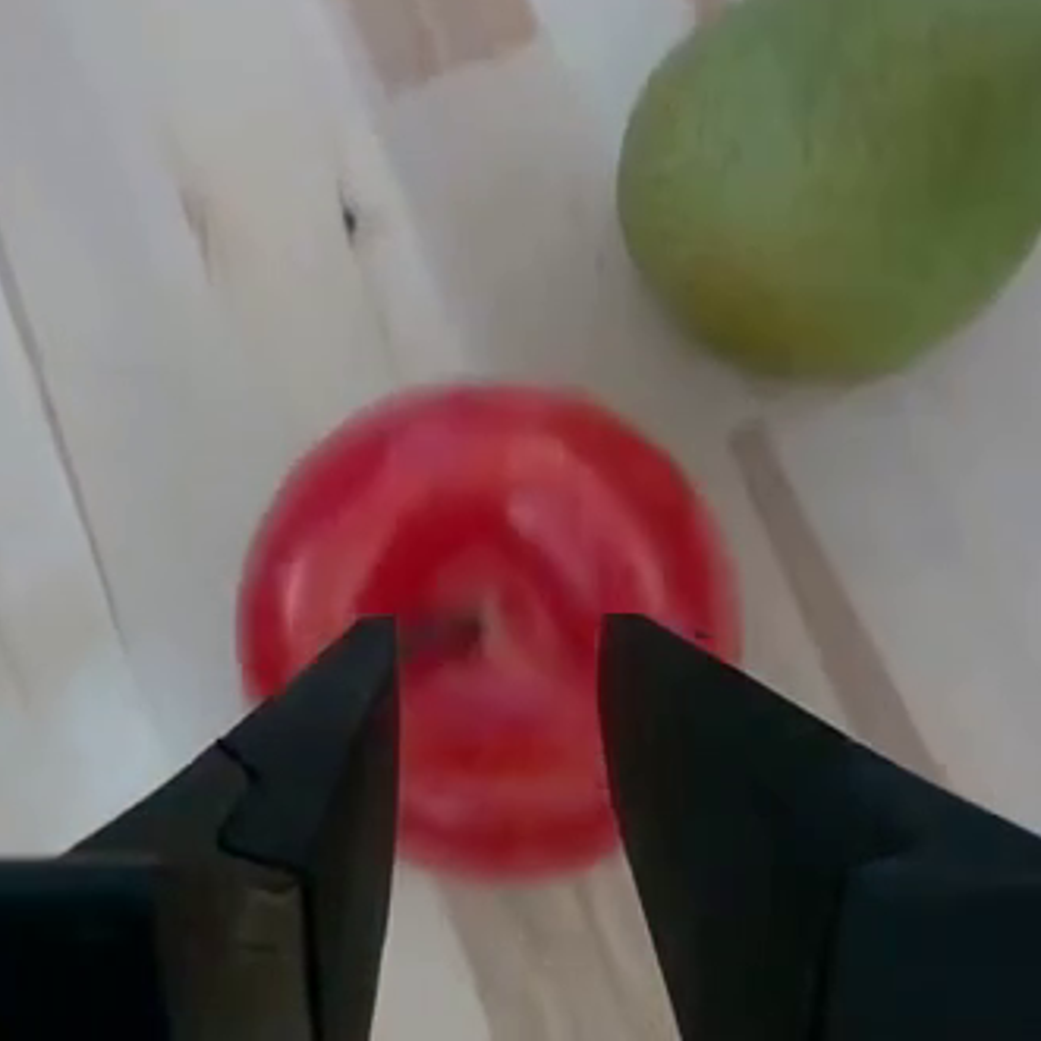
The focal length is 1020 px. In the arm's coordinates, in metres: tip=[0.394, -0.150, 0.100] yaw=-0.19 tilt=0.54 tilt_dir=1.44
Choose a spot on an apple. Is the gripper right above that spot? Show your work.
Apple: pixel (485, 617)
Spot straight below the gripper: (484, 668)
Error right in the image ≈ 0.000 m
Error up in the image ≈ 0.007 m
Image right, in the arm's axes = (cos(yaw), sin(yaw)) = (cos(-0.19), sin(-0.19)) = (0.982, -0.189)
Image up, in the arm's axes = (-sin(yaw), cos(yaw)) = (0.189, 0.982)
Move = error right × image right + error up × image up = 0.000 × (0.982, -0.189) + 0.007 × (0.189, 0.982) = (0.001, 0.007) m
Target = tip + move = (0.394, -0.150) + (0.001, 0.007) = (0.395, -0.143) m
Distance to move = √(0.001² + 0.007²) = 0.007 m
Lined up (within 0.02 m)? 0.007 < 0.02, so yes
